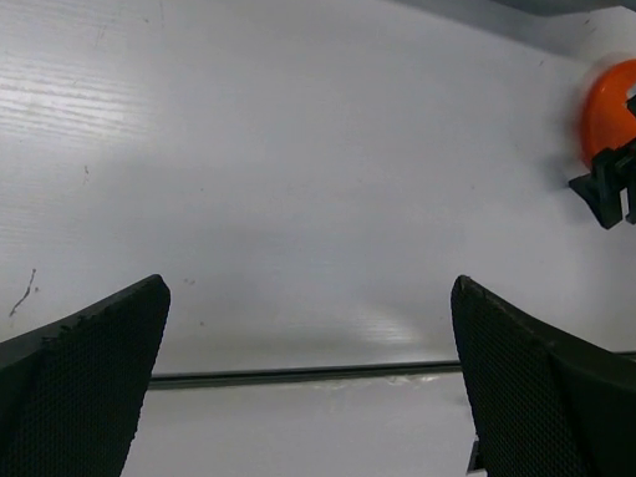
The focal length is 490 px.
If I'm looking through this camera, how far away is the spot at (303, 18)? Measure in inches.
about 16.5 inches
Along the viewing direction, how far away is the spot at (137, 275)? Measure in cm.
about 40.5 centimetres
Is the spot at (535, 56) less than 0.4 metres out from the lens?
no
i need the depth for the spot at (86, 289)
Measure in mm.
about 392 millimetres
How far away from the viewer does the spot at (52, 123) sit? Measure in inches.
about 14.3 inches
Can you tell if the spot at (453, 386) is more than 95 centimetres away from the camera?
no
